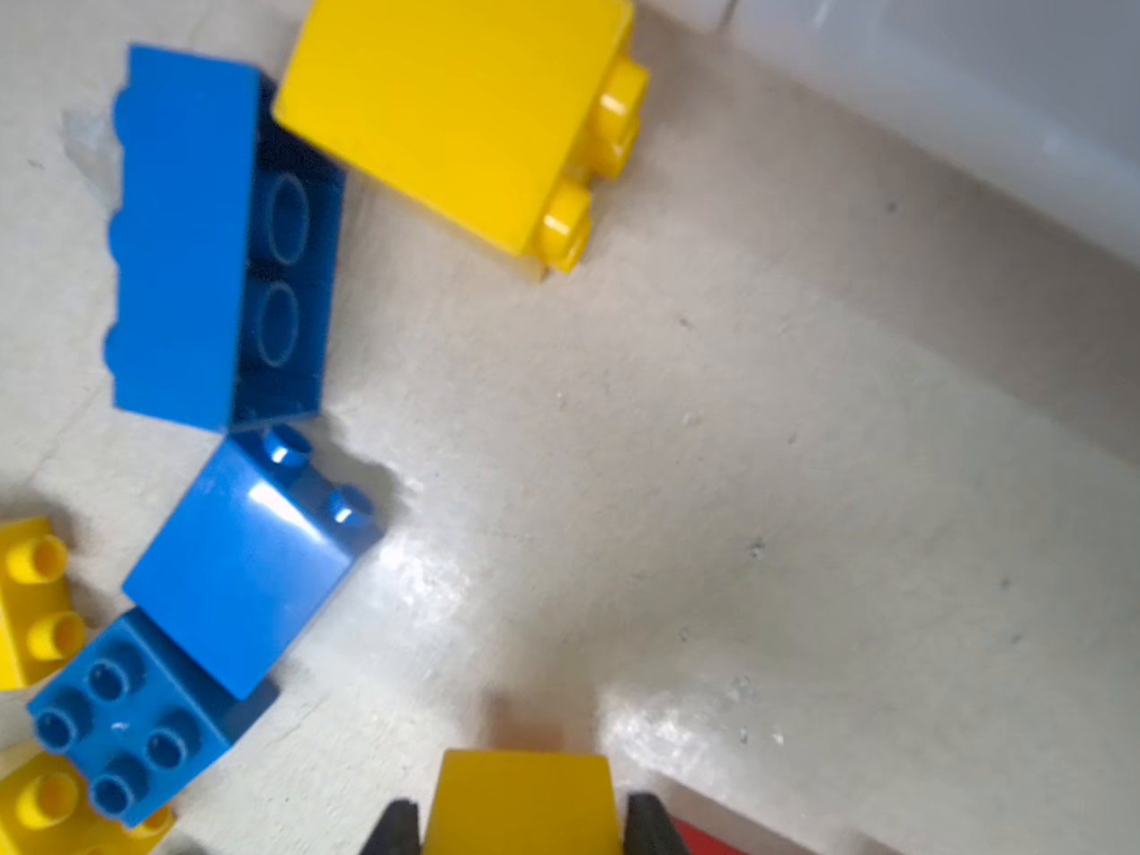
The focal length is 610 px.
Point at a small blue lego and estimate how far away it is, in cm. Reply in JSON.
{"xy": [228, 216], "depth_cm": 8.7}
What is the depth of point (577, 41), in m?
0.077
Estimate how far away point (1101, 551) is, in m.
0.111
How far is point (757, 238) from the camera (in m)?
0.107
